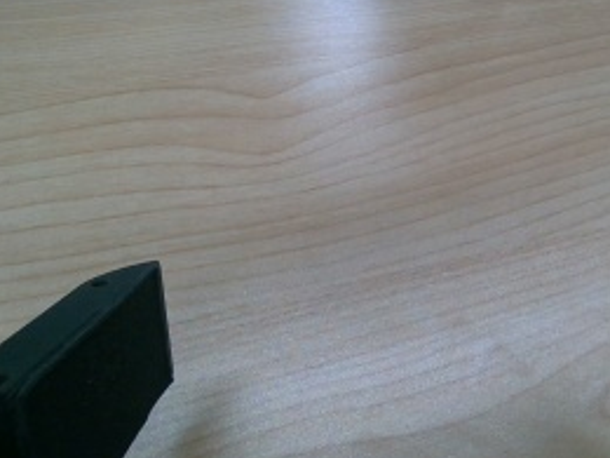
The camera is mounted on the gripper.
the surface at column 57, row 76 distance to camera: 177 millimetres.
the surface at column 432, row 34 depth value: 183 millimetres.
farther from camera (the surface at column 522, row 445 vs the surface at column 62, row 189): The surface at column 62, row 189.
